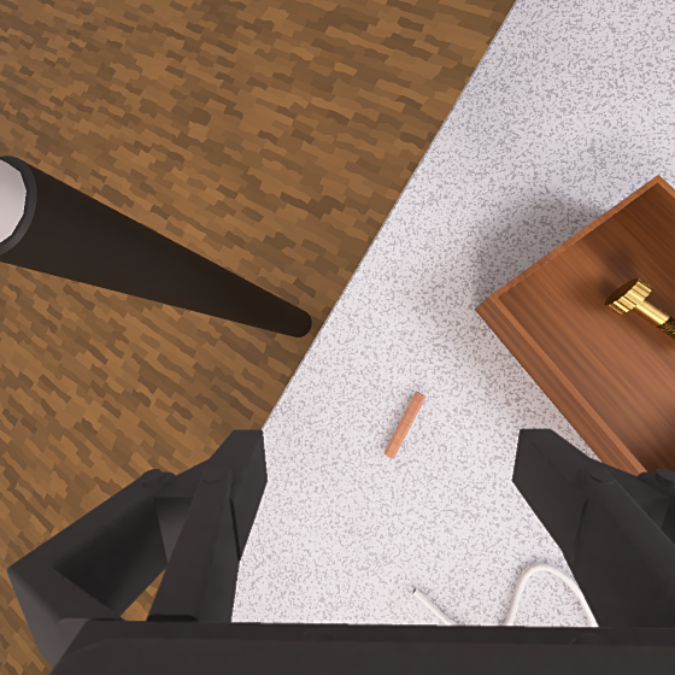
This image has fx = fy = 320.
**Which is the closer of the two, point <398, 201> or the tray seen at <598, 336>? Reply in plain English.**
The tray seen at <598, 336> is nearer the lens.

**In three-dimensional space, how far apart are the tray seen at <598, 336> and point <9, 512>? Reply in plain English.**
The distance is about 1833 mm.

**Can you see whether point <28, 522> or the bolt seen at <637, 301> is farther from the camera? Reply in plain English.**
I think point <28, 522>.

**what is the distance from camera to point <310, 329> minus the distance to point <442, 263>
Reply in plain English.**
About 807 mm further away.

